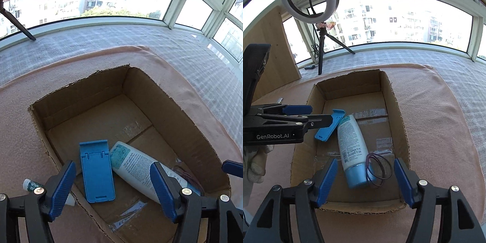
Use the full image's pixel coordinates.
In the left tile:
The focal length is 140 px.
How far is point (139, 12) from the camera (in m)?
0.494
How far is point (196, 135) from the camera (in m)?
0.177
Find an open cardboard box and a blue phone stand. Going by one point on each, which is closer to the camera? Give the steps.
Open cardboard box: pixel (160, 91), depth ~ 19.5 cm
Blue phone stand: pixel (97, 171), depth ~ 16.3 cm
Comparison: 16.3 < 19.5
Answer: blue phone stand
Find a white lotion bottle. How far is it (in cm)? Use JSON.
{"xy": [140, 171], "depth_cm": 16.3}
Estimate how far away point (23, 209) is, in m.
0.059
